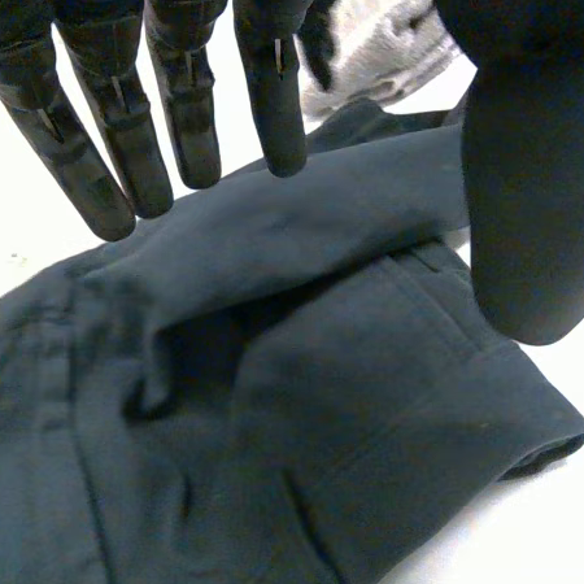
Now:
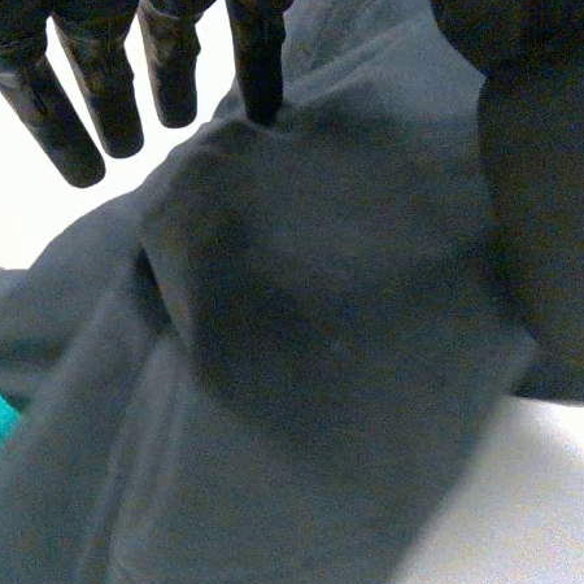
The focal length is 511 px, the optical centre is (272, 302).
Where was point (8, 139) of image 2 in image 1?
out of view
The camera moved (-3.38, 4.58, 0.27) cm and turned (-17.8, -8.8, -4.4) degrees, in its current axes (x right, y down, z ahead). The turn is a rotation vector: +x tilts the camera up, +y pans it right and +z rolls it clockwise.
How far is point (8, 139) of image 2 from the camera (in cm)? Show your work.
Match in image 1: out of view, so can't triangulate
Depth ~ 55.9 cm
